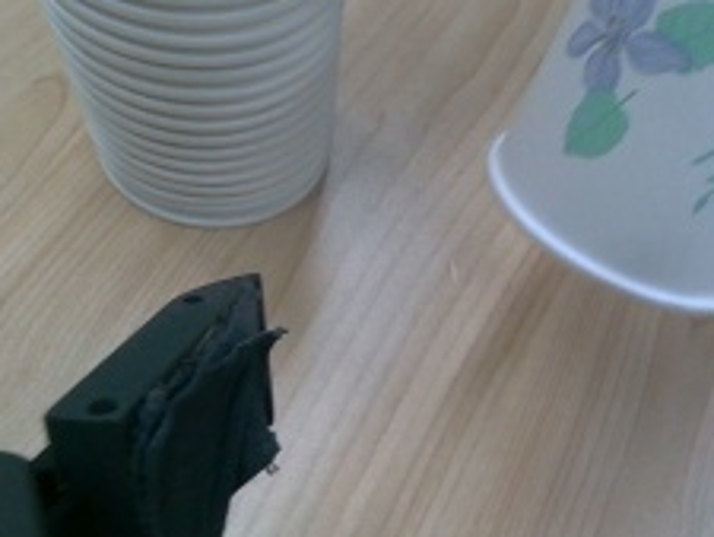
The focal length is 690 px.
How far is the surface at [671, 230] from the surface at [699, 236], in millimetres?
Just about 5 millimetres.
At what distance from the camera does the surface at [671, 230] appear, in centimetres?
Somewhere near 10.7 centimetres.
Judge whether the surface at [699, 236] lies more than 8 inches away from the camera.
No
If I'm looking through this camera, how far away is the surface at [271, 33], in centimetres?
About 16.3 centimetres.
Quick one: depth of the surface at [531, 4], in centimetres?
It's 28.8 centimetres away.
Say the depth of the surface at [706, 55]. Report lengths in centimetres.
Roughly 9.8 centimetres from the viewpoint.
